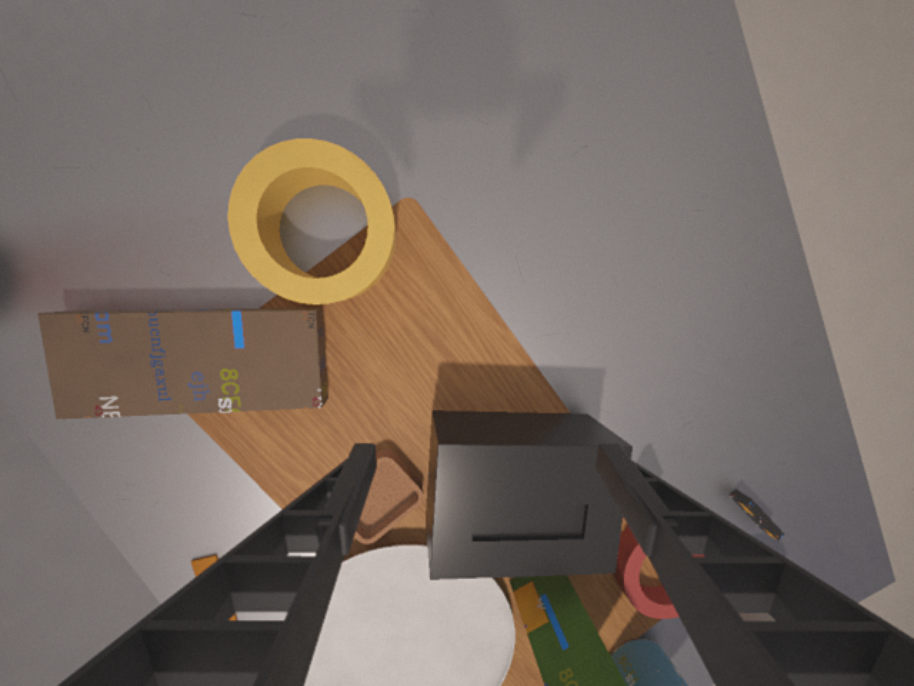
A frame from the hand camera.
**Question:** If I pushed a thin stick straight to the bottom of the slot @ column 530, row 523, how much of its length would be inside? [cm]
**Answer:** ~0.5 cm

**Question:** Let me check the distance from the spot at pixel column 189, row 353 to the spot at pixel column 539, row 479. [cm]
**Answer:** ~28.5 cm

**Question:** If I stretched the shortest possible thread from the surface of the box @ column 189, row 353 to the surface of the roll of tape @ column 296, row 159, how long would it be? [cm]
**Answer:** ~0.6 cm

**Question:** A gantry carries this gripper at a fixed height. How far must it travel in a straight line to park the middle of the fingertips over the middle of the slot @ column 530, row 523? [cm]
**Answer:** ~14.4 cm

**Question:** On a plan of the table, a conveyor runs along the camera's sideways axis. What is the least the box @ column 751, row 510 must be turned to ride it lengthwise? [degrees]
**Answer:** ~44°

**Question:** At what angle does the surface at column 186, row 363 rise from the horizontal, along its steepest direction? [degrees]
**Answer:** ~0°

